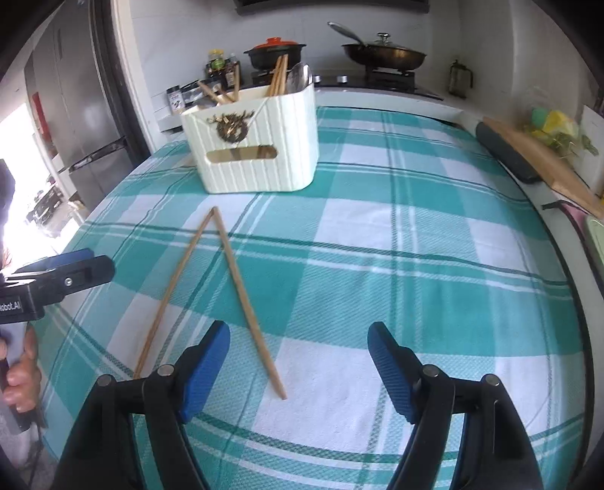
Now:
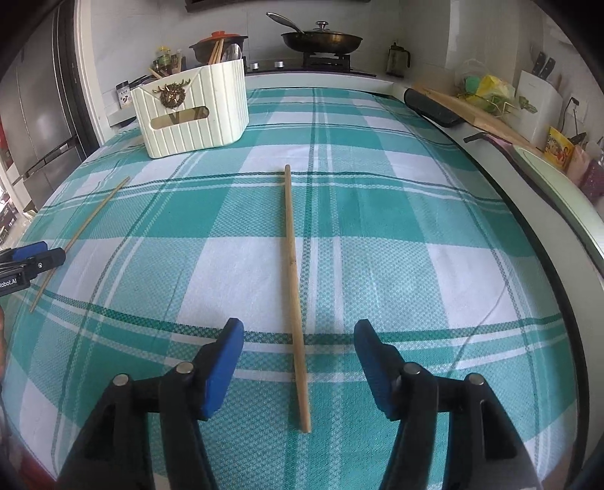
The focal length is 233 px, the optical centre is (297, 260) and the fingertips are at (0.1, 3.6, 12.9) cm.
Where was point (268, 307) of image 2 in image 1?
[344, 428]
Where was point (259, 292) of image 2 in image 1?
[338, 412]
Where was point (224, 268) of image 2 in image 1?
[302, 381]
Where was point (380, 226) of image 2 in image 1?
[460, 338]
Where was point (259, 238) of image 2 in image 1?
[341, 348]
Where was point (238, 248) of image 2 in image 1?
[318, 357]
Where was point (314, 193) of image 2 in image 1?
[399, 286]
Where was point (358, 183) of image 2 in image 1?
[443, 274]
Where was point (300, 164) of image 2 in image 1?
[382, 237]
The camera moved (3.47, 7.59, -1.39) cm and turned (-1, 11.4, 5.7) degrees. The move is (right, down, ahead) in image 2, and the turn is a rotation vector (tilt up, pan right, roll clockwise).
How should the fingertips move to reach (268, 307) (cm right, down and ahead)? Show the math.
Same point in image 1: (344, 428)
Lens distortion: too large to triangulate
Depth by eye ≈ 14.0 cm
Right of the camera = (x - centre x) * depth / focal length = (268 - 297) * 14.0 / 233 = -1.7 cm
Down from the camera = (y - centre y) * depth / focal length = (307 - 260) * 14.0 / 233 = 2.8 cm
From the fingertips = (right, down, depth) - fingertips = (-1.7, 2.8, 14.0) - (0.1, 3.6, 12.9) = (-1.8, -0.8, 1.1) cm
Between the fingers? maybe
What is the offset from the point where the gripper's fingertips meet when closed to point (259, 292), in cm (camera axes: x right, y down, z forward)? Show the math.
Same point in image 1: (338, 412)
Lens distortion: too large to triangulate
Depth by eye ≈ 14.7 cm
Right of the camera = (x - centre x) * depth / focal length = (259 - 297) * 14.7 / 233 = -2.4 cm
Down from the camera = (y - centre y) * depth / focal length = (292 - 260) * 14.7 / 233 = 2.0 cm
From the fingertips = (right, down, depth) - fingertips = (-2.4, 2.0, 14.7) - (0.1, 3.6, 12.9) = (-2.5, -1.6, 1.8) cm
Between the fingers? no
